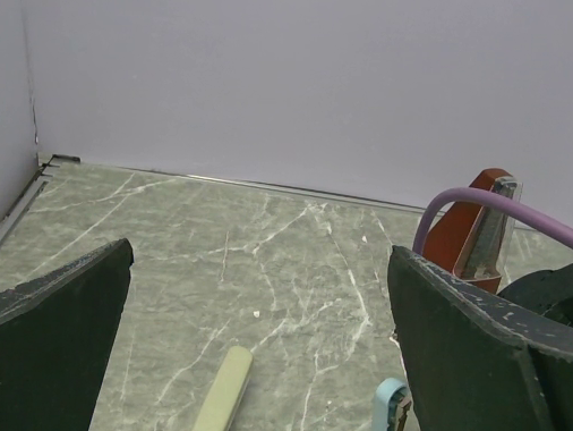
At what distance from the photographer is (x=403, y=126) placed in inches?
29.39

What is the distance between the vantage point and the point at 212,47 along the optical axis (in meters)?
0.653

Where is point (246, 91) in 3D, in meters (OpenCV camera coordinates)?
(-0.064, -0.197, 0.697)

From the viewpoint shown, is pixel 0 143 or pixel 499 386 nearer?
pixel 499 386

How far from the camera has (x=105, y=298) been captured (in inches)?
5.03

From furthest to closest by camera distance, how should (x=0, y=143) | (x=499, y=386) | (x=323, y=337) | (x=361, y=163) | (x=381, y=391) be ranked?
(x=361, y=163), (x=0, y=143), (x=323, y=337), (x=381, y=391), (x=499, y=386)

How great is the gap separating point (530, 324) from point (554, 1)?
0.731 m

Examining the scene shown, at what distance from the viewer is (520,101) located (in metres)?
0.729

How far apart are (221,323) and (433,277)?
446 mm

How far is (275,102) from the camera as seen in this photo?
28.01 inches

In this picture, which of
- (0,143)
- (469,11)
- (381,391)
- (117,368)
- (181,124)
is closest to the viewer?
(381,391)

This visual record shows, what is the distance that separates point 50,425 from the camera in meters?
0.098

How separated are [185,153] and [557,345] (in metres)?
0.728

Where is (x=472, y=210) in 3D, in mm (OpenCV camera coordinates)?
(236, -7, 565)

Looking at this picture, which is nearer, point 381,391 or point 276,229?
point 381,391

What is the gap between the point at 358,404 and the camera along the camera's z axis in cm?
48.4

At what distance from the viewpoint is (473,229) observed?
1.857ft

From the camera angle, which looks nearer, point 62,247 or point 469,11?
point 62,247

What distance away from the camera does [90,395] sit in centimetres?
11.8

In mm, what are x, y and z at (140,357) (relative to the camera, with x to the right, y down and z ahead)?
(-154, 150, 469)

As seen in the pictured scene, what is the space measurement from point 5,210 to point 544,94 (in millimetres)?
862

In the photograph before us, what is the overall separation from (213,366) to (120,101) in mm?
444

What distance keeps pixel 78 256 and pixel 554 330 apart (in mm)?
574
